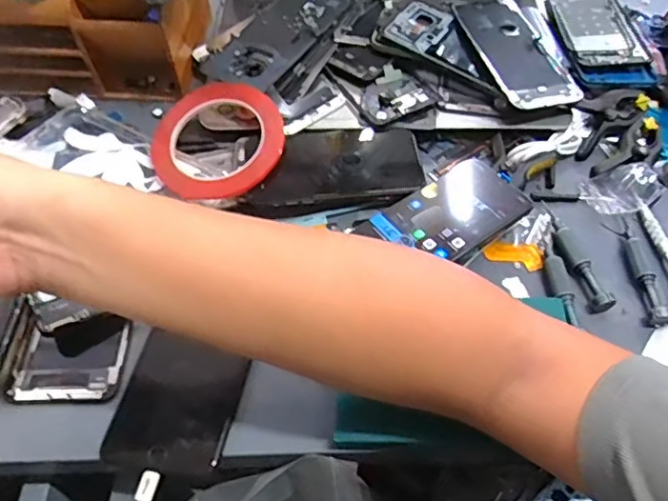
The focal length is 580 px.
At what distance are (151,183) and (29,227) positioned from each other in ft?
0.726

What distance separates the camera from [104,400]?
0.408m

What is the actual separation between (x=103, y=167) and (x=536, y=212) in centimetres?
36.5

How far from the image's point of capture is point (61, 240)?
0.288m

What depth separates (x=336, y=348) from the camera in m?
0.312

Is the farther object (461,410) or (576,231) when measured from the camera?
(576,231)

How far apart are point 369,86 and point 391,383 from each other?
1.068 feet

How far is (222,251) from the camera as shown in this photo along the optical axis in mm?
305

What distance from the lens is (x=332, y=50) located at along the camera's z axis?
564 mm

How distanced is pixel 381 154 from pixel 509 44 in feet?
0.587

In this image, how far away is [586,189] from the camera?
0.487 meters

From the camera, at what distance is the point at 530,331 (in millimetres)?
316

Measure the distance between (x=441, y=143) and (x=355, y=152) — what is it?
0.089 meters

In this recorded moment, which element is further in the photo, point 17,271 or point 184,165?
point 184,165

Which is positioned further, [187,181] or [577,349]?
[187,181]

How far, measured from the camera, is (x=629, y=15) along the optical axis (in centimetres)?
59.9

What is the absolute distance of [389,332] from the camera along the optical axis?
1.019 ft

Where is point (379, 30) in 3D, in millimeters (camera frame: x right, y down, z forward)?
(45, -214, 559)

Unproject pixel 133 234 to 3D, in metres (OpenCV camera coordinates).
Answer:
(-0.097, -0.008, 0.296)

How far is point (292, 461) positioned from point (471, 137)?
1.047 ft

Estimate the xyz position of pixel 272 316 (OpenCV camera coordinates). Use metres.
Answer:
(-0.032, 0.035, 0.309)

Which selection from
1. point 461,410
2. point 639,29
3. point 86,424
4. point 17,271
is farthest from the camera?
point 639,29

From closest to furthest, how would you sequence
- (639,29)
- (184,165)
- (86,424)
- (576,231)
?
(86,424) → (576,231) → (184,165) → (639,29)
